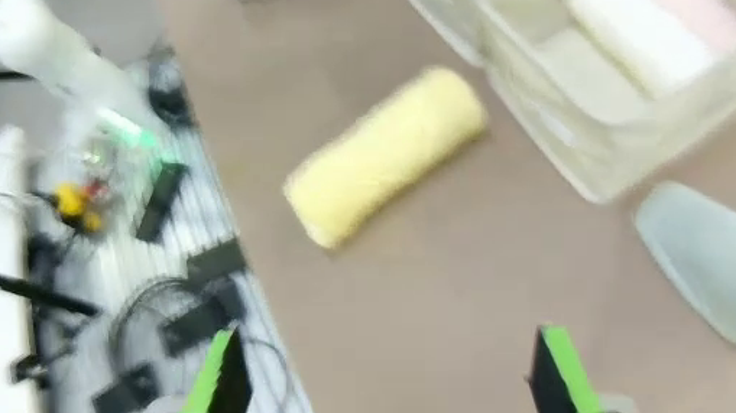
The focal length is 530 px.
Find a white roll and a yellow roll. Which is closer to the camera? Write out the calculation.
White roll: pixel (662, 55), depth: about 45.6 cm
Yellow roll: pixel (434, 114), depth: about 52.3 cm
Compare the depths: 45.6 < 52.3
Answer: white roll
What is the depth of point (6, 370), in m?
0.748
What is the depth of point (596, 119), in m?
0.386
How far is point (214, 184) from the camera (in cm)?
85.3
